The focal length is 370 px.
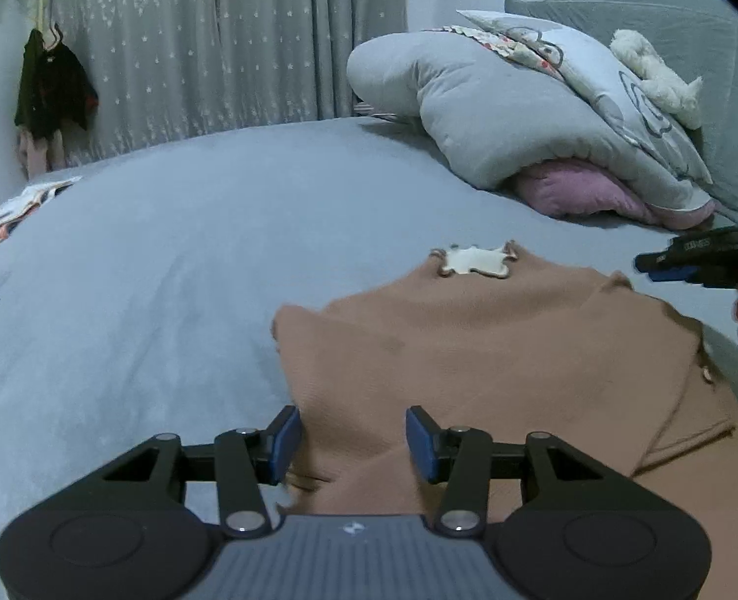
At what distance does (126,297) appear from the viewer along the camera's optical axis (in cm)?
29.6

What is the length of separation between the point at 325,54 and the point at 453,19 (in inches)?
33.50

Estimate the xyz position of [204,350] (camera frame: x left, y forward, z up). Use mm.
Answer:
(117, 239, -35)

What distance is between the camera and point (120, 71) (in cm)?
154.4

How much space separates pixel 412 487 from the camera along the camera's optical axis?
0.135 metres

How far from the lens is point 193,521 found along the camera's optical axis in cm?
5.1

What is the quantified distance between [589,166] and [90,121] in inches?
104.53

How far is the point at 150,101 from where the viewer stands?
1.720 m

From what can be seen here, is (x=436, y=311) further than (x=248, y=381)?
Yes

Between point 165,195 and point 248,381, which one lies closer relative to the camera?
point 248,381

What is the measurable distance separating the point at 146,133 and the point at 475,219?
2.278m

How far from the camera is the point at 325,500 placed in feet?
0.449

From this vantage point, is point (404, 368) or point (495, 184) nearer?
point (404, 368)

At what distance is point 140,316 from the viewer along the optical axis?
27.1 cm

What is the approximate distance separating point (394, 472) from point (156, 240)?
0.407 meters

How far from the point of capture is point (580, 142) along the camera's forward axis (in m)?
0.422

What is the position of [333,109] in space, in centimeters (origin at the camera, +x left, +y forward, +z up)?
(21.6, 210.5, 121.9)
